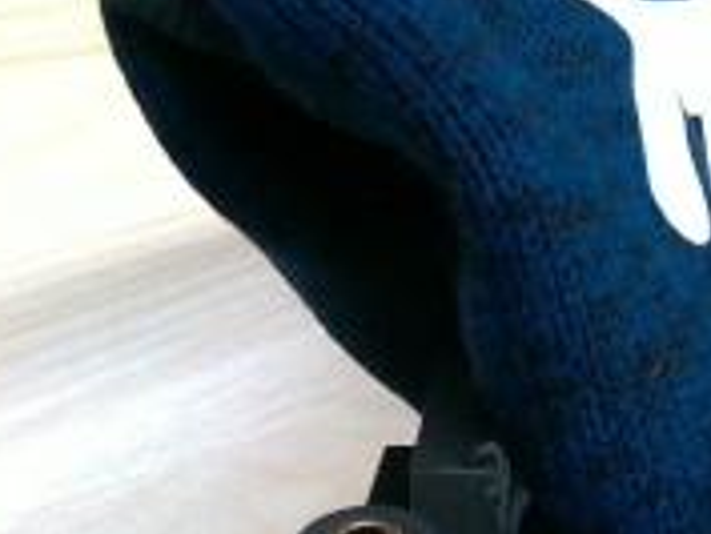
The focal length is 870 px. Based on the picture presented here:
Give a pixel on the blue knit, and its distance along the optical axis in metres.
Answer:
(632,391), 0.071 metres

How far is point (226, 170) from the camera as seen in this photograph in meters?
0.10

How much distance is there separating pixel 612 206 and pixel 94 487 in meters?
0.18

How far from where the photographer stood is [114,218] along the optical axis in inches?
11.06

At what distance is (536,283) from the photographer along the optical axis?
0.07 meters

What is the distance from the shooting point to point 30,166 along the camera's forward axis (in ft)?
0.93

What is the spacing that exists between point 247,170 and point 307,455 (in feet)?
0.55

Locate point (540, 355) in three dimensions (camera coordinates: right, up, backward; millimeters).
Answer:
(15, -7, -71)

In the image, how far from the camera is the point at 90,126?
0.988ft

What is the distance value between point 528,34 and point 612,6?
1.4 cm

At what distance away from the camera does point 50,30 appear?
32.1cm

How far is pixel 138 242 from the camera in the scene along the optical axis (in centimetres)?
27.9

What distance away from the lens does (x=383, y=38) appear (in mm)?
73

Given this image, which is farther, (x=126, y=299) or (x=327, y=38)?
(x=126, y=299)

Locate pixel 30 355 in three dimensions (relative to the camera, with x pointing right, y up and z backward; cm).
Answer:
(-8.2, -2.3, -24.4)

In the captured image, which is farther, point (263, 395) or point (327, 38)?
point (263, 395)

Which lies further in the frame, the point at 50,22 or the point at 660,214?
the point at 50,22

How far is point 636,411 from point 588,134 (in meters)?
0.03
